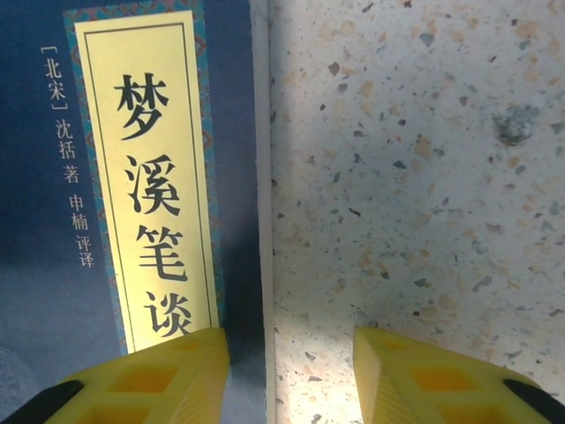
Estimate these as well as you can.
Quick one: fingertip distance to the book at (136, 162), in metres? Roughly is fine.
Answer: 0.06 m
